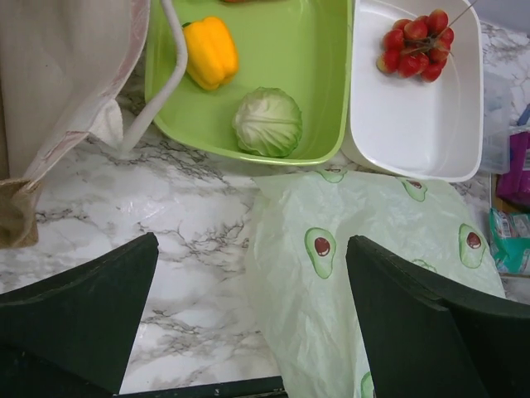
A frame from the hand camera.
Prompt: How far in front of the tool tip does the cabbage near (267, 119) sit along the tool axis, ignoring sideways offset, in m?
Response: About 0.275 meters, forward only.

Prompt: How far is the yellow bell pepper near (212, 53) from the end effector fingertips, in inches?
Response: About 14.2 inches straight-line.

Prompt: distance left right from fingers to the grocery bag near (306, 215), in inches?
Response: It's 2.1 inches to the right.

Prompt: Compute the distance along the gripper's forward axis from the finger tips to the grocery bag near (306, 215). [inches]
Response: 5.9 inches or so.

